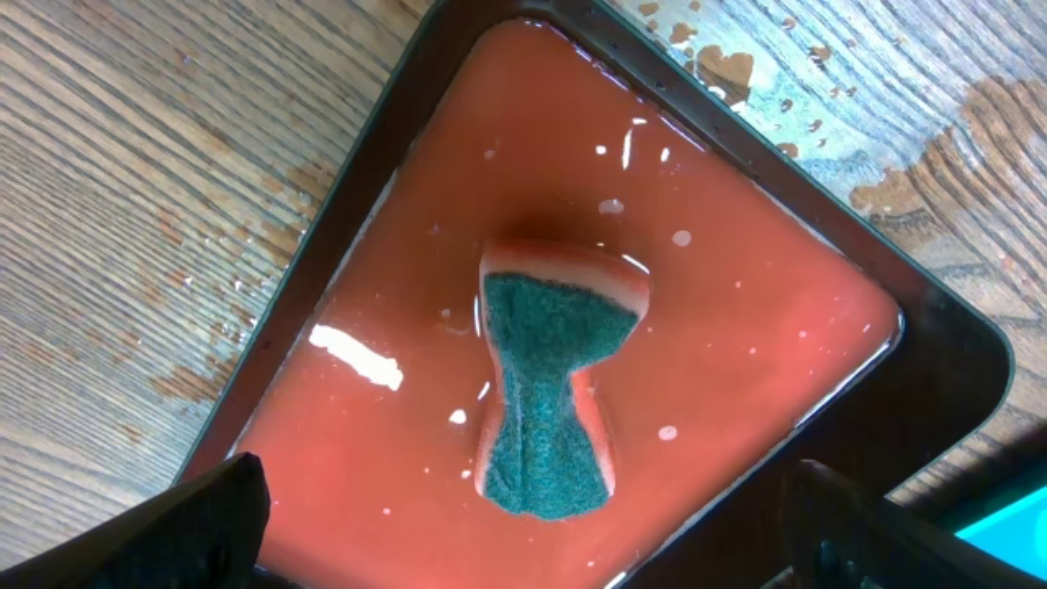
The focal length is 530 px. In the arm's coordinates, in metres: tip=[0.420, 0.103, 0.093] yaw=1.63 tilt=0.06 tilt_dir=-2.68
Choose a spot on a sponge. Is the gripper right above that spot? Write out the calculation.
Sponge: at (565, 295)
Where the gripper would land: (527, 322)
Gap right in the picture ≈ 0.011 m
Gap up in the picture ≈ 0.008 m
Picture right, in the arm's axes = (cos(yaw), sin(yaw)) = (cos(1.63), sin(1.63)) = (-0.059, 0.998)
Picture up, in the arm's axes = (-sin(yaw), cos(yaw)) = (-0.998, -0.059)
Move = gap right * picture right + gap up * picture up = 0.011 * (-0.059, 0.998) + 0.008 * (-0.998, -0.059) = (-0.009, 0.011) m
Goal = tip + move = (0.420, 0.103) + (-0.009, 0.011) = (0.411, 0.114) m
Length of the move = sqrt((-0.009)^2 + 0.011^2) = 0.014 m
Lined up (within 0.02 m)? 0.014 < 0.02, so yes
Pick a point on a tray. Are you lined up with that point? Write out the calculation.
Tray: at (925, 398)
Where the gripper would land: (527, 322)
Gap right in the picture ≈ 0.126 m
Gap up in the picture ≈ -0.025 m
Picture right, in the arm's axes = (cos(yaw), sin(yaw)) = (cos(1.63), sin(1.63)) = (-0.059, 0.998)
Picture up, in the arm's axes = (-sin(yaw), cos(yaw)) = (-0.998, -0.059)
Move = gap right * picture right + gap up * picture up = 0.126 * (-0.059, 0.998) + (-0.025) * (-0.998, -0.059) = (0.018, 0.127) m
Goal = tip + move = (0.420, 0.103) + (0.018, 0.127) = (0.438, 0.230) m
Length of the move = sqrt(0.018^2 + 0.127^2) = 0.128 m
Lined up (within 0.02 m)? 0.128 >= 0.02, so no
